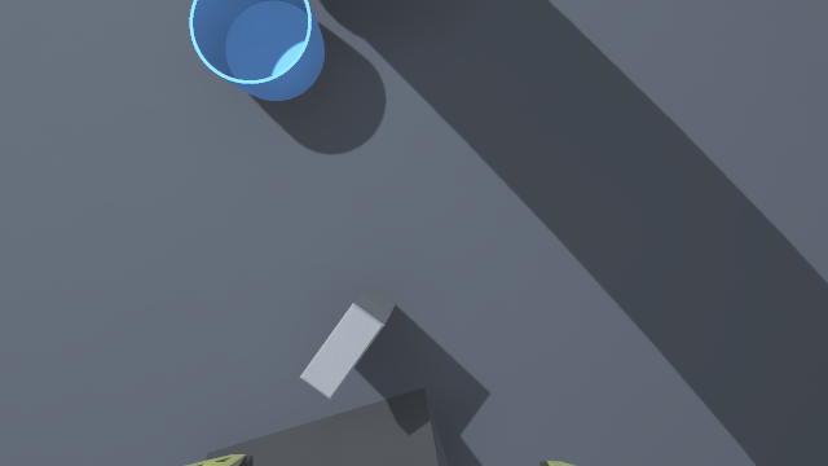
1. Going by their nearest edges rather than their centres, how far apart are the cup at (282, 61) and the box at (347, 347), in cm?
9.5
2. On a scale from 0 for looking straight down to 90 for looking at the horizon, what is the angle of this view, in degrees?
2
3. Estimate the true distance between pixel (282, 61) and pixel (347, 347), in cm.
14.3
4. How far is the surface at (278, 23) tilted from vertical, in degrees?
90
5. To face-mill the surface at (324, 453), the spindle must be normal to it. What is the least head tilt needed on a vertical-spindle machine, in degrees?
67
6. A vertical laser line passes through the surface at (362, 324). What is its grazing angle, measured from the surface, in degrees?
90
